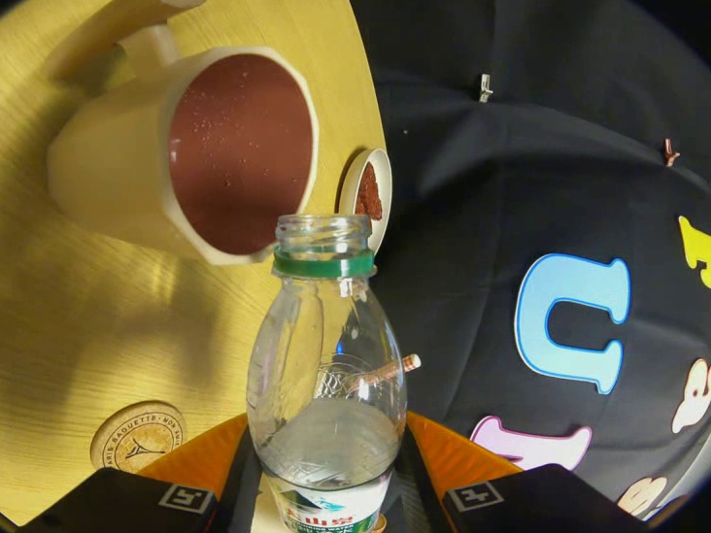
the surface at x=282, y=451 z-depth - 4in
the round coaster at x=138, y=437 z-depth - 7in
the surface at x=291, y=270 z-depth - 4in
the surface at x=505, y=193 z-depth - 27in
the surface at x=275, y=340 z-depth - 4in
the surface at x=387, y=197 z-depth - 25in
